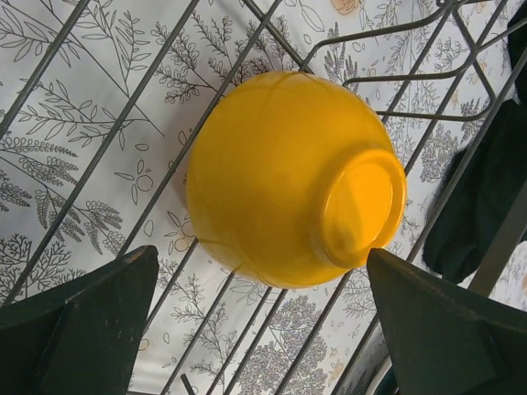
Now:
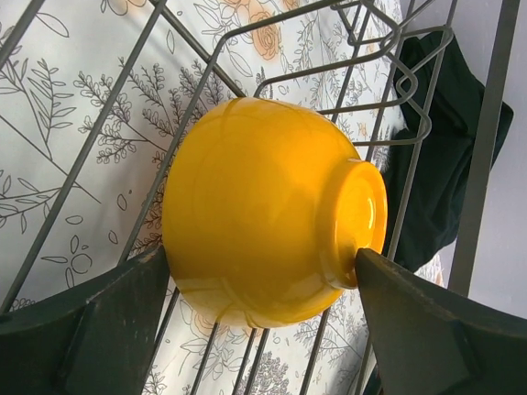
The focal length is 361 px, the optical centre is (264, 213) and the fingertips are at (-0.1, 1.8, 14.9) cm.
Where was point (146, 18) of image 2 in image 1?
out of view
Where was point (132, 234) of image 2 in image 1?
[187, 166]
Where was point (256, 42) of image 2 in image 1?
out of view
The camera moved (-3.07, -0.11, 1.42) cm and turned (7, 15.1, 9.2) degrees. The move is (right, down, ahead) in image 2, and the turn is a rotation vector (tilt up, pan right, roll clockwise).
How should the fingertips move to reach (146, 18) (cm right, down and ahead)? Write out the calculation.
Same point in image 1: out of view, so can't triangulate
Depth by eye ≈ 15.2 cm
Right of the camera ≈ -5.1 cm
Down from the camera ≈ -8.3 cm
From the fingertips = (right, down, depth) − fingertips = (-5.1, -8.3, 15.2) − (-0.1, 1.8, 14.9) = (-5.0, -10.1, 0.3) cm
Would the fingertips close on that exact spot? no
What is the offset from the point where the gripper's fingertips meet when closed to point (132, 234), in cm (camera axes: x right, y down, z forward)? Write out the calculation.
Same point in image 1: (187, 166)
Lens distortion: small
Corrected for the turn = (187, 166) rotated by (-7, -15.1, -9.2) degrees = (76, 230)
Disparity in x = 76 − 132 = -56 px
Pixels from centre = 76 − 264 = -188 px
Depth = (focal length × move right − pixels from centre × move ahead) ÷ disparity = (361 × (-3.07) − (-188) × 1.42) ÷ (-56) = (-1108.27 − (-266.96)) ÷ (-56) = -841.31 ÷ (-56) = 15.0 cm
Right of the camera = (x − centre x) × depth ÷ focal length = (132 − 264) × 15.0 ÷ 361 = -5.5 cm
Down from the camera = (y − centre y) × depth ÷ focal length = (234 − 213) × 15.0 ÷ 361 = 0.9 cm
From the fingertips = (right, down, depth) − fingertips = (-5.5, 0.9, 15.0) − (-0.1, 1.8, 14.9) = (-5.4, -0.9, 0.1) cm
Would the fingertips close on that exact spot? no
